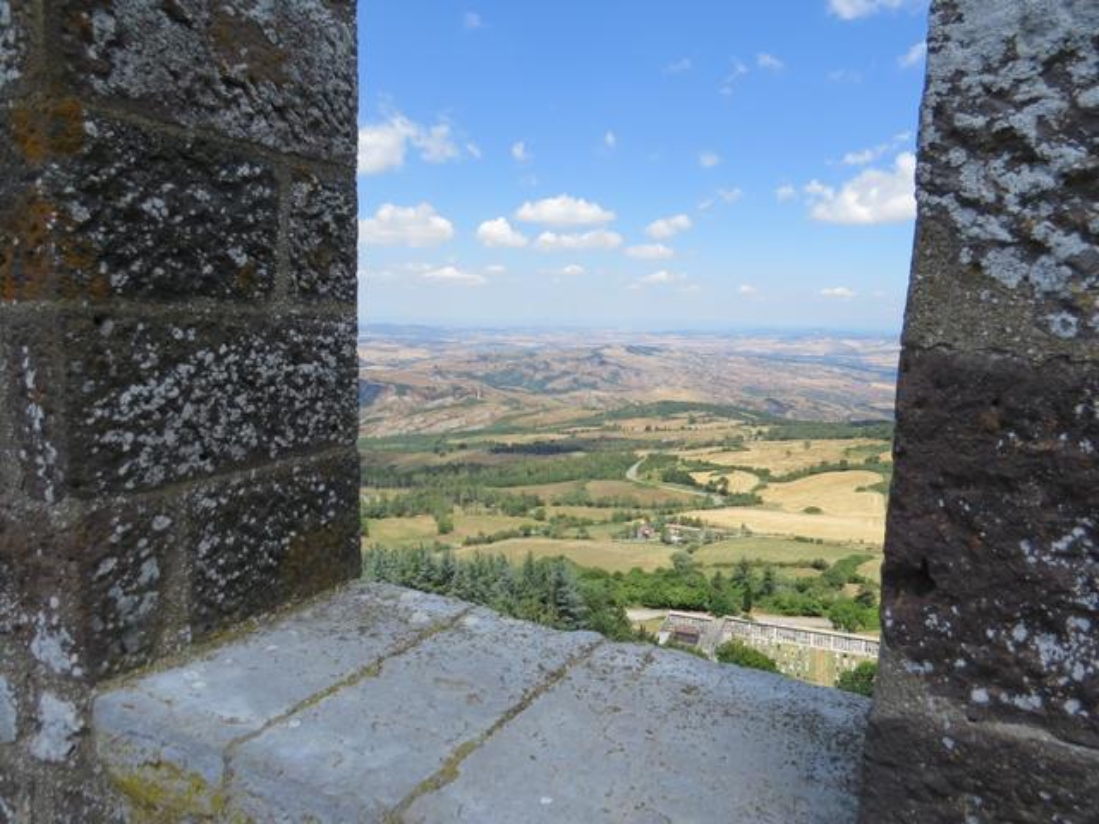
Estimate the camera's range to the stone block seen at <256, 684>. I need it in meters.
~1.075 meters.
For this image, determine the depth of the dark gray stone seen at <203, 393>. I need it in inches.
~42.7 inches.
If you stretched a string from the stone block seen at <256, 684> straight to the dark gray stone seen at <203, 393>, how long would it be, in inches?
~11.4 inches.
